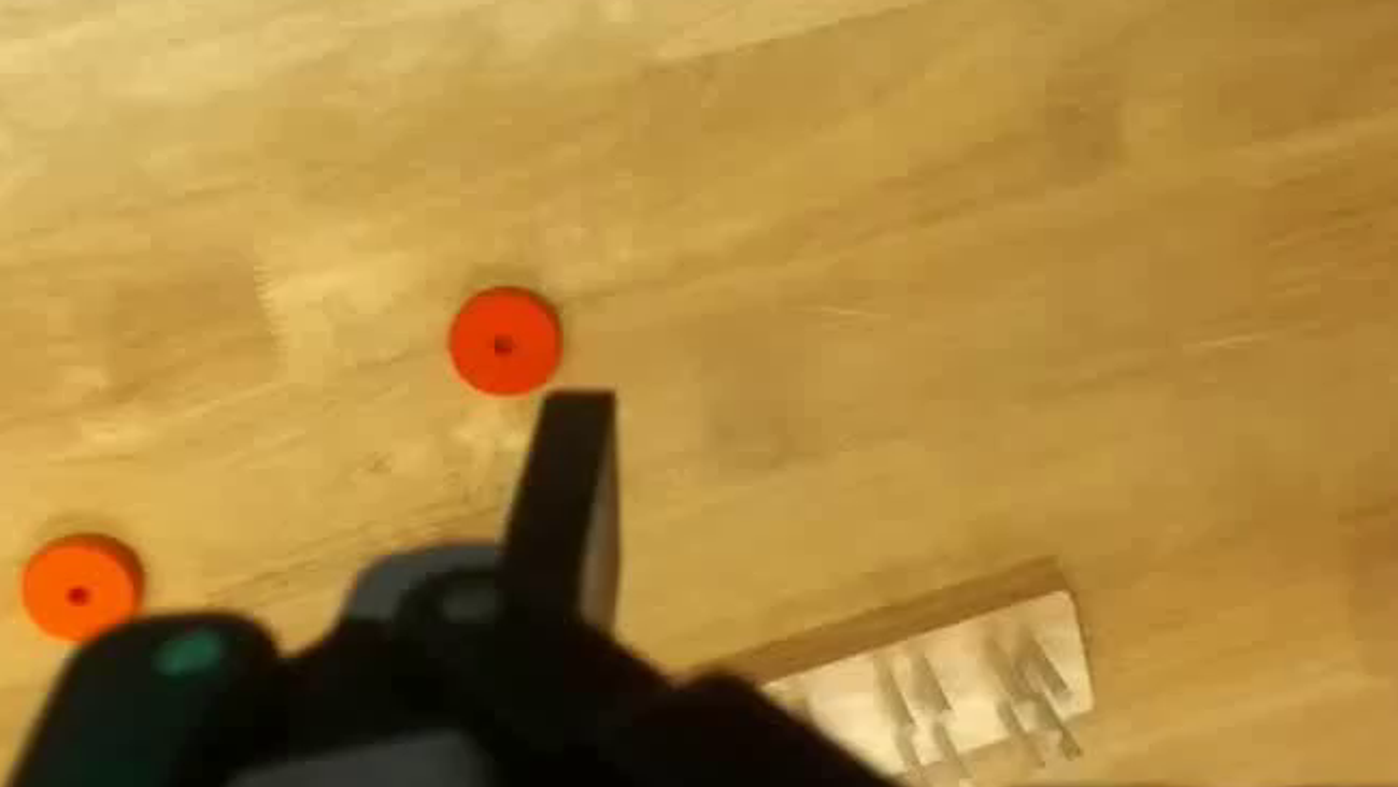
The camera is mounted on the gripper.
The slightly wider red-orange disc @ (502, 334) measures 3.6 centimetres across.
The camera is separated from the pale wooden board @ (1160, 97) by 54.7 centimetres.
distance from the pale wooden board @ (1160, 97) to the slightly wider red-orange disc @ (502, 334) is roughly 24.0 centimetres
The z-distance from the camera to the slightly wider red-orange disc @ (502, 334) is 52.3 centimetres.
